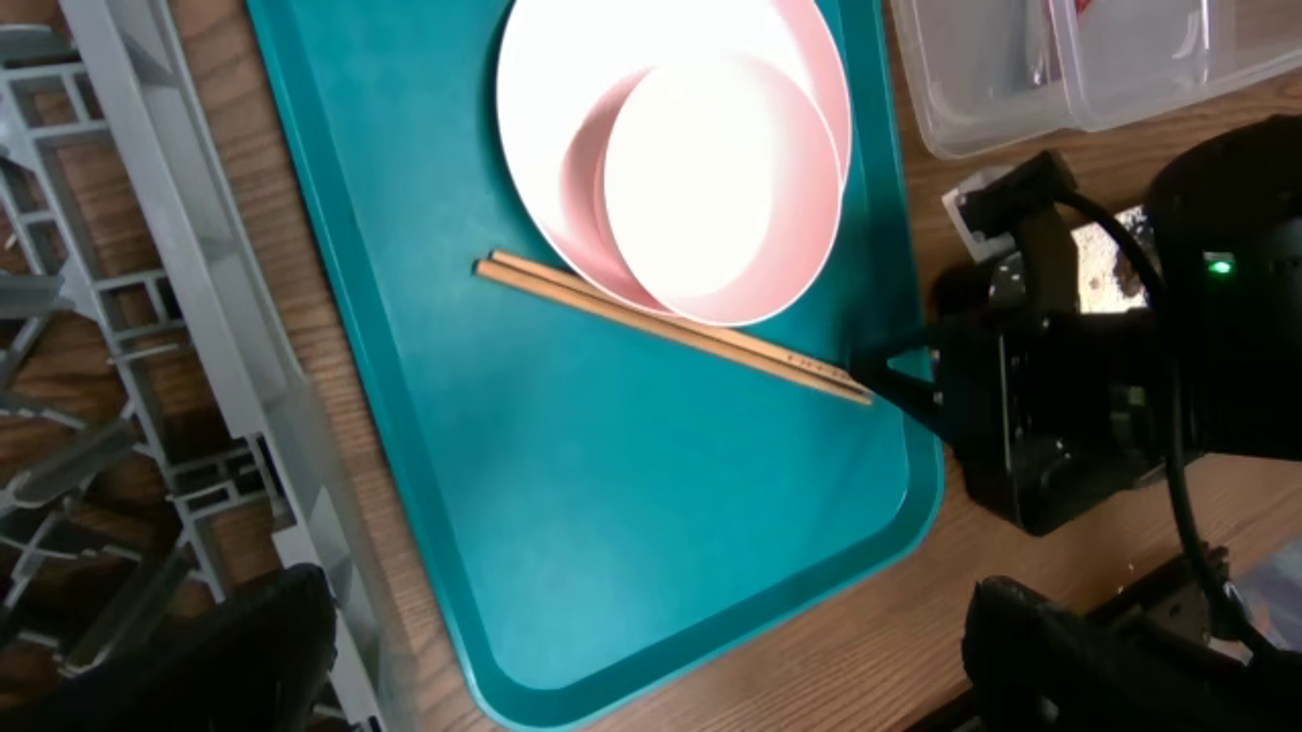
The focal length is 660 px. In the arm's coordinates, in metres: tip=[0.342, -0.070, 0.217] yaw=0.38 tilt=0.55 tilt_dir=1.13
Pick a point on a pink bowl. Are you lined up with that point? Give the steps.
Pink bowl: pixel (721, 186)
Going straight down, the gripper lands at: (449, 398)
Gap right in the image ≈ 0.134 m
Gap up in the image ≈ 0.104 m
Image right, in the arm's axes = (cos(yaw), sin(yaw)) = (cos(0.38), sin(0.38)) = (0.929, 0.371)
Image up, in the arm's axes = (-sin(yaw), cos(yaw)) = (-0.371, 0.929)
Move = gap right · image right + gap up · image up = 0.134 · (0.929, 0.371) + 0.104 · (-0.371, 0.929) = (0.086, 0.146) m
New position = tip + move = (0.342, -0.070) + (0.086, 0.146) = (0.428, 0.076) m
Distance to move = √(0.086² + 0.146²) = 0.169 m
Lined up (within 0.02 m)? 0.169 ≥ 0.02, so no
